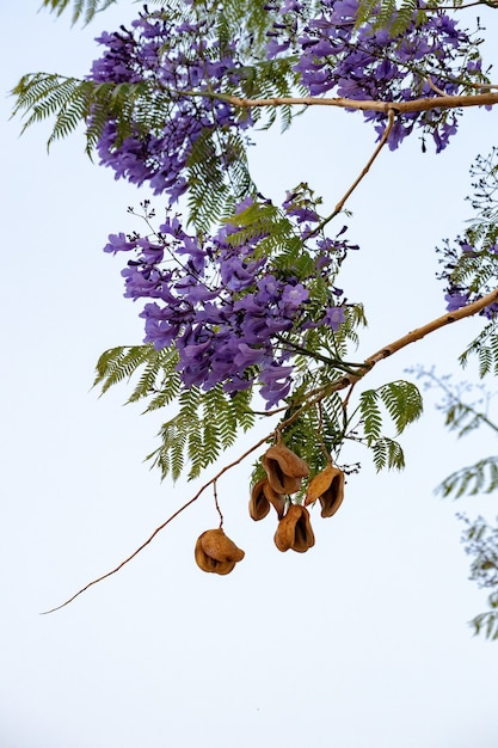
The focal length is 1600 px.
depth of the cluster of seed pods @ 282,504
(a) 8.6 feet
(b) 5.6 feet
(b)

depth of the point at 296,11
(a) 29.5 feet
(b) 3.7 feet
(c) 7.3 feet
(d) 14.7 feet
(c)

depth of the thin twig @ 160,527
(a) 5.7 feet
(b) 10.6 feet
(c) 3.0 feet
(a)

